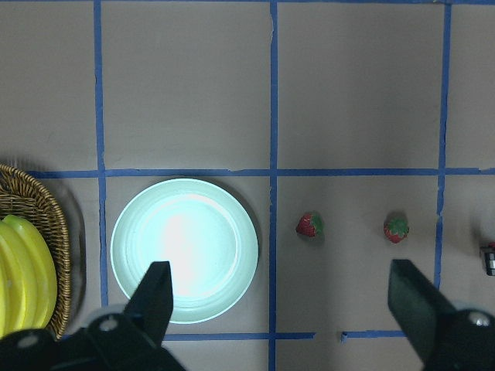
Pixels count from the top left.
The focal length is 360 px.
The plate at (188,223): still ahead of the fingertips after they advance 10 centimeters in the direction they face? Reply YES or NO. YES
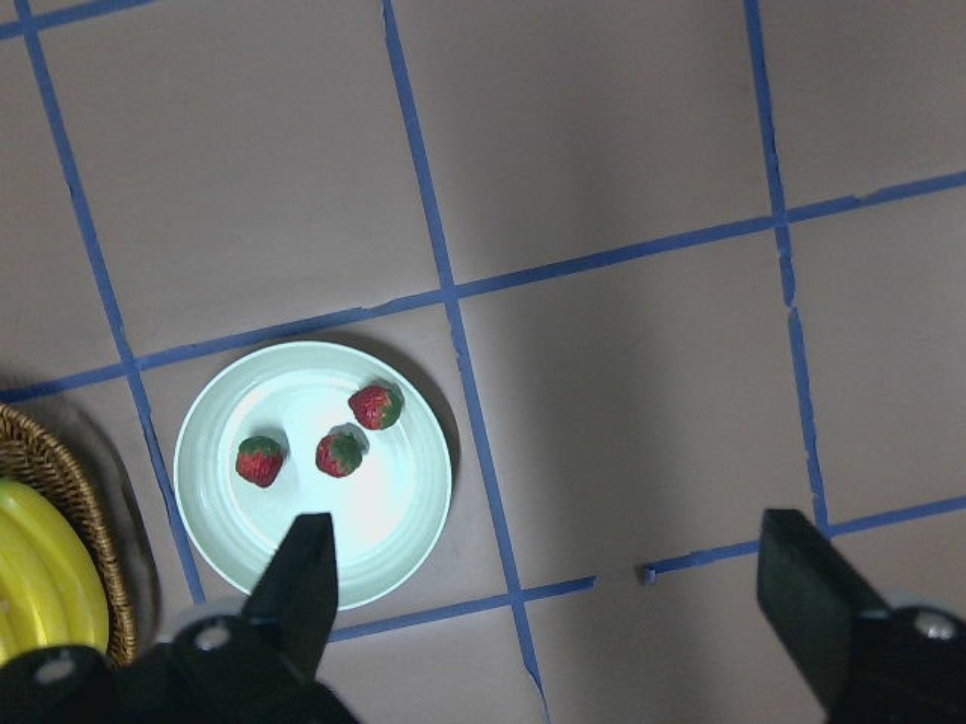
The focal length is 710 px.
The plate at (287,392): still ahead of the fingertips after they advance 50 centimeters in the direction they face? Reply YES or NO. NO
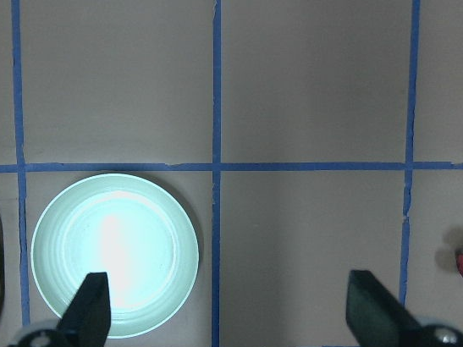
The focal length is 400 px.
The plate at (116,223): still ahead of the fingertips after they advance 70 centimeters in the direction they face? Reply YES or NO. NO
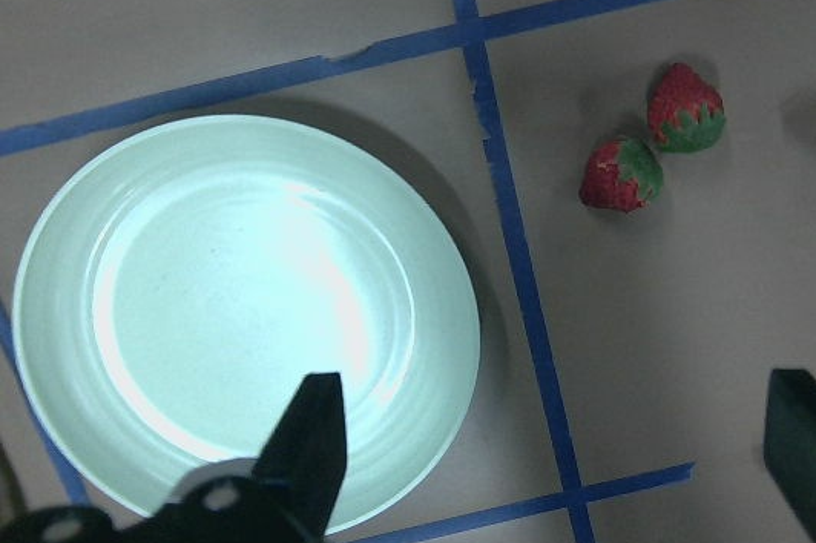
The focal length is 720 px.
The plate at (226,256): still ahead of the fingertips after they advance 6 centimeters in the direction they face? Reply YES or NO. YES
